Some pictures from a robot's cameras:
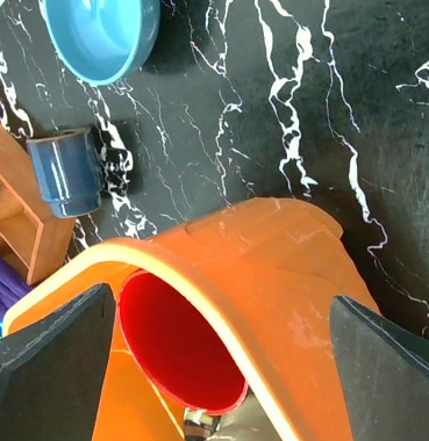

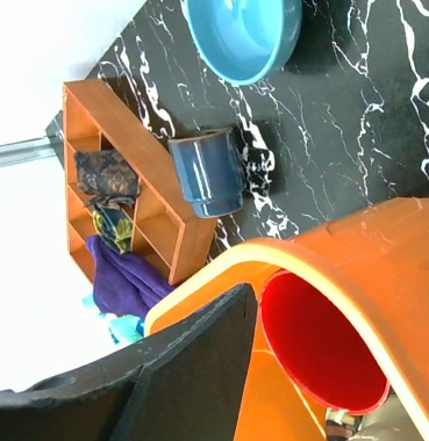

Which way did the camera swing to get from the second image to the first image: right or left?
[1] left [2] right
2
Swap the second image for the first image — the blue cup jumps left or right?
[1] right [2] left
2
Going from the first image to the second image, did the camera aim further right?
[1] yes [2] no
2
